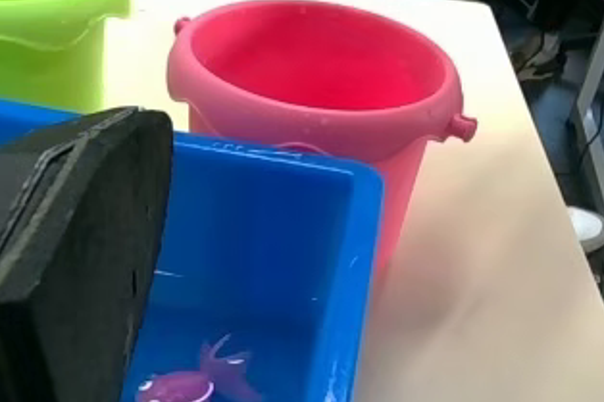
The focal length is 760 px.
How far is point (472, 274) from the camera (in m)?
0.35
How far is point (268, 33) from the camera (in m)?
0.33
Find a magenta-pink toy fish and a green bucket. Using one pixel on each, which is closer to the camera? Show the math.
Magenta-pink toy fish: pixel (174, 397), depth ≈ 22.7 cm
Green bucket: pixel (10, 25), depth ≈ 28.4 cm
Comparison: 22.7 < 28.4
Closer: magenta-pink toy fish
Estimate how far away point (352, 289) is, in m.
0.20
